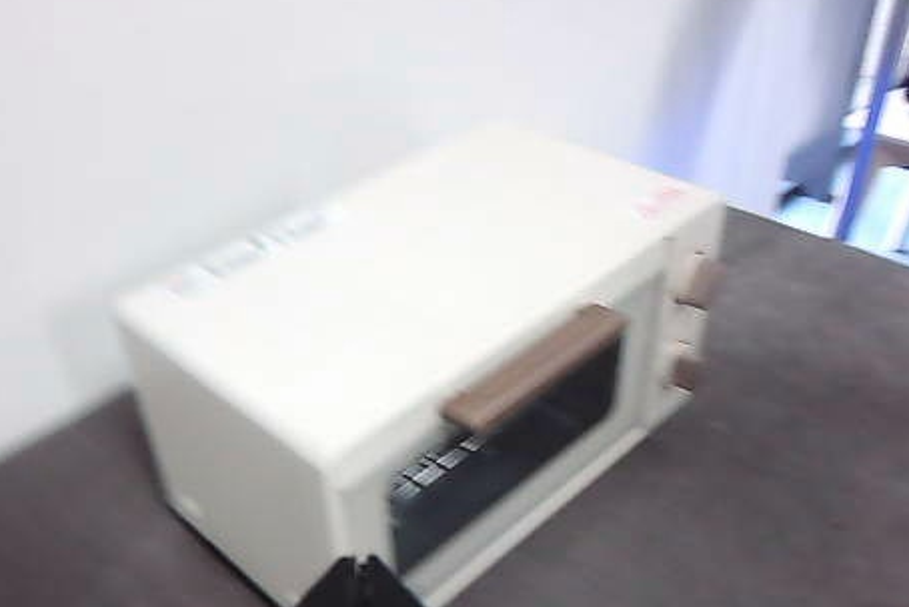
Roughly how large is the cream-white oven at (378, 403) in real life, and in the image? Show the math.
Real span ≈ 42.2 cm
Edges: (169, 500), (718, 246)
Span in pixels = √((718 − 169)² + (500 − 246)²) = 605 px
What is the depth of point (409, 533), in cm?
53.2
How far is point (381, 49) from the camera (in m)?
0.86
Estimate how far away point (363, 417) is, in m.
0.46
